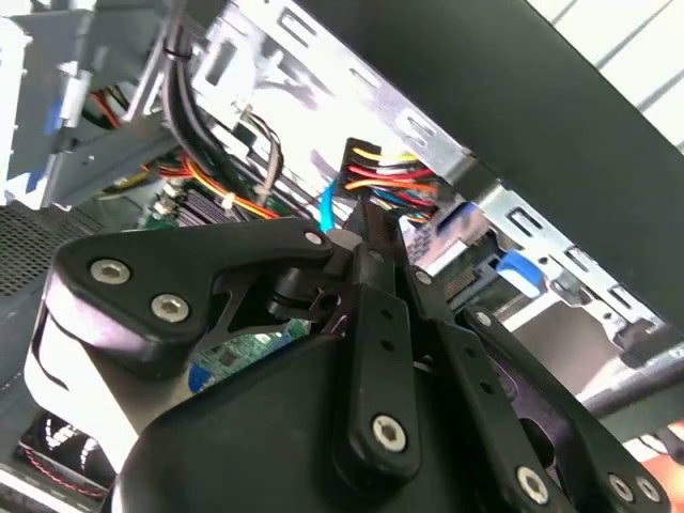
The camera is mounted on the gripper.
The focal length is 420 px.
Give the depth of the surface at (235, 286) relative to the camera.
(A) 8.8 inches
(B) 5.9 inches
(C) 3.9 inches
(C) 3.9 inches
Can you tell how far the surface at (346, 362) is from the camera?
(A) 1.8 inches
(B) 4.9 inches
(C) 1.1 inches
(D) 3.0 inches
(D) 3.0 inches
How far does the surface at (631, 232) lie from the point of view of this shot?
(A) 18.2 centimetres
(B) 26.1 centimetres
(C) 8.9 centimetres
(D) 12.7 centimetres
(D) 12.7 centimetres
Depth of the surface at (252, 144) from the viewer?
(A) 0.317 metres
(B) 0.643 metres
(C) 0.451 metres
(A) 0.317 metres
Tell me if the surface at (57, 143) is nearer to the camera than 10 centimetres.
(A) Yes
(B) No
(B) No
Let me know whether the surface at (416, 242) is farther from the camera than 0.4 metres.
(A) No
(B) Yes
(A) No
